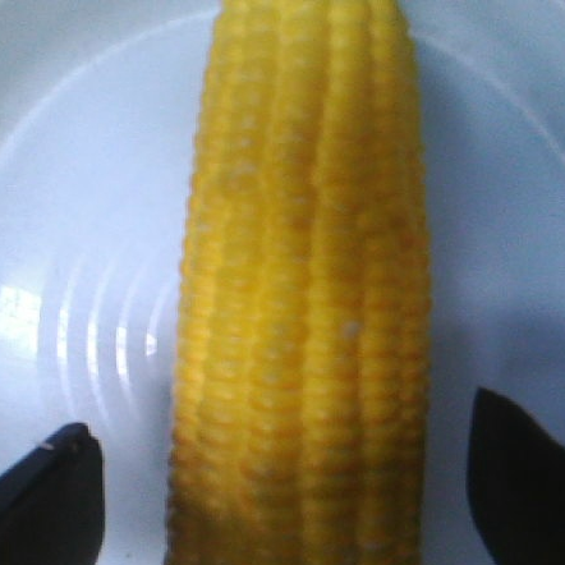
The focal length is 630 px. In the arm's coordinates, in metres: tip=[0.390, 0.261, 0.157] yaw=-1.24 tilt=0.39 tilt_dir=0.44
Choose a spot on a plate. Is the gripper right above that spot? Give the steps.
Plate: pixel (33, 152)
Going straight down, the gripper lands at: (294, 464)
Error right in the image ≈ -0.056 m
Error up in the image ≈ 0.065 m
Image right, in the arm's axes = (cos(yaw), sin(yaw)) = (cos(-1.24), sin(-1.24)) = (0.325, -0.946)
Image up, in the arm's axes = (-sin(yaw), cos(yaw)) = (0.946, 0.325)
Move = error right × image right + error up × image up = -0.056 × (0.325, -0.946) + 0.065 × (0.946, 0.325) = (0.043, 0.074) m
Goal = tip + move = (0.390, 0.261) + (0.043, 0.074) = (0.433, 0.335) m
Length of the move = √(0.043² + 0.074²) = 0.086 m
Lined up (within 0.02 m)? 0.086 ≥ 0.02, so no
